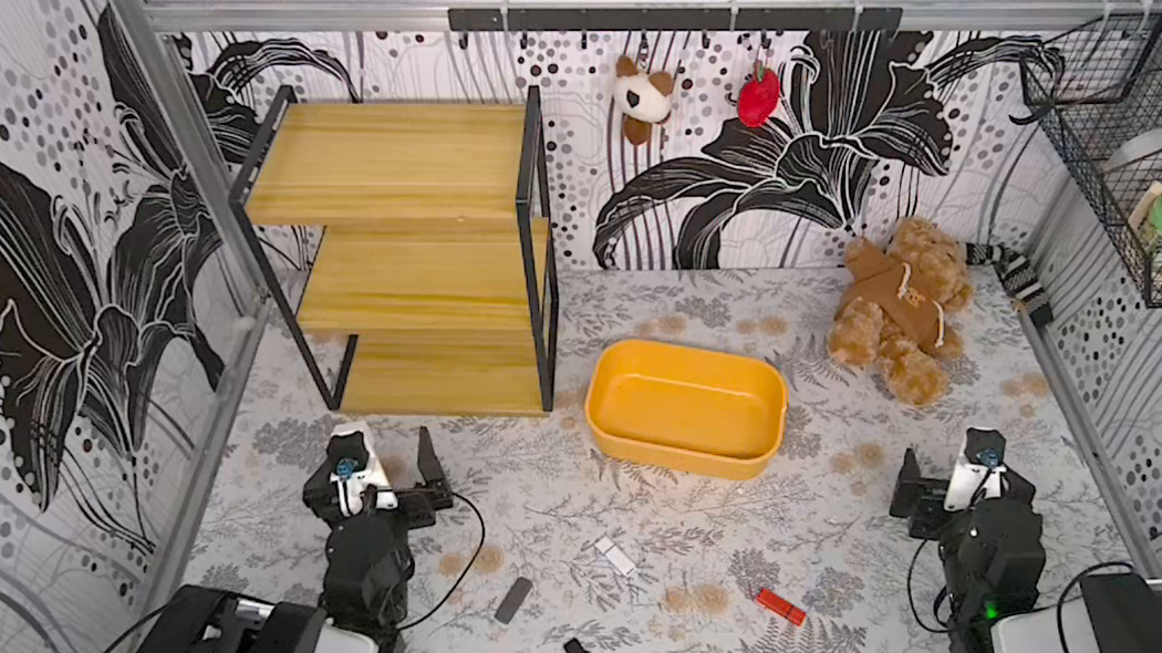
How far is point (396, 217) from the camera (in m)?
0.811
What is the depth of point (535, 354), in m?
0.969
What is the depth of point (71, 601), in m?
0.857
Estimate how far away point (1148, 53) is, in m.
0.963
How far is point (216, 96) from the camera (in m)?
1.032
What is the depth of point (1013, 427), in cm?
105.5
